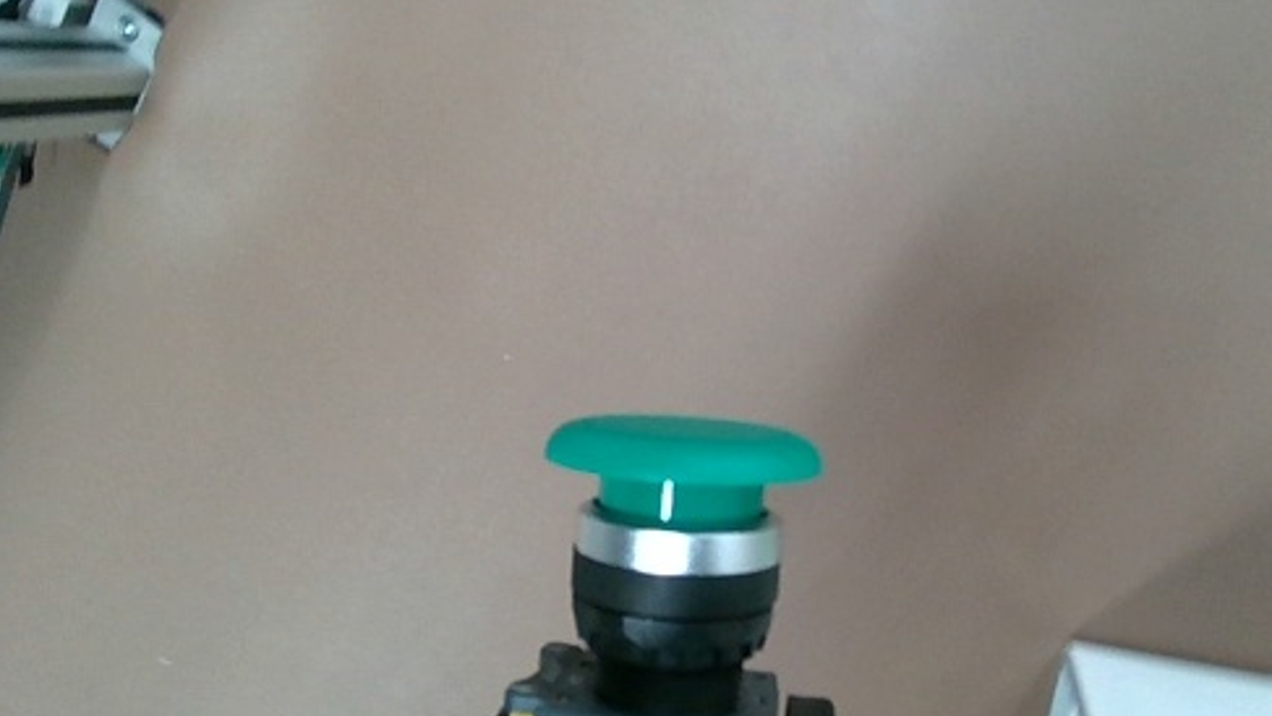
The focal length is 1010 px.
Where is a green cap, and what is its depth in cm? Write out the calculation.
Location: (690, 474)
Endpoints: (596, 472), (818, 472)
Span in pixels = 818 − 596 = 222 px
Actual span ≈ 3.1 cm
Depth = focal length × actual span ÷ span in pixels = 1010 × 3.1 ÷ 222 = 14.1 cm
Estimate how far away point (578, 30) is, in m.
0.476
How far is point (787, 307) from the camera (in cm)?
50.1
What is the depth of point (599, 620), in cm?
13.8
